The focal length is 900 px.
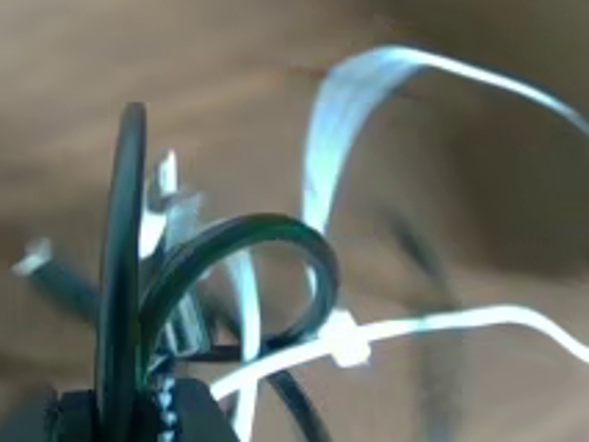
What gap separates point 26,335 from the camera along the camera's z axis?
0.329m

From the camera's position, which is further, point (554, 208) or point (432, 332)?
point (554, 208)

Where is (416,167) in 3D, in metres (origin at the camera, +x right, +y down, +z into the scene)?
(0.052, -0.025, 0.419)

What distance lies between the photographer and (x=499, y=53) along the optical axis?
1.539 ft

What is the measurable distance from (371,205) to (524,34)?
14.5 centimetres

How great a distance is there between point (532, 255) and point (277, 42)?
0.480 feet

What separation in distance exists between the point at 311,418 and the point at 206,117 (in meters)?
0.135

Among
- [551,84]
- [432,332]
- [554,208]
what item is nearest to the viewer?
[432,332]

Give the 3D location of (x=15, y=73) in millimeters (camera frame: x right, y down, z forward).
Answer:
(-123, -65, 379)

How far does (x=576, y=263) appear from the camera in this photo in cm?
42.1

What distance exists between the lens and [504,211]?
0.422 meters

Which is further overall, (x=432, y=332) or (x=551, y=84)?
(x=551, y=84)

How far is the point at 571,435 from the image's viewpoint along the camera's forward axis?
38.1 cm

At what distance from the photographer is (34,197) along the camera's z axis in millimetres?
355

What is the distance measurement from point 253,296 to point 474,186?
0.399 feet

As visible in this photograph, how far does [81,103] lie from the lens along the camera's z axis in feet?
1.252

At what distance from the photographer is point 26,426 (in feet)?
0.263
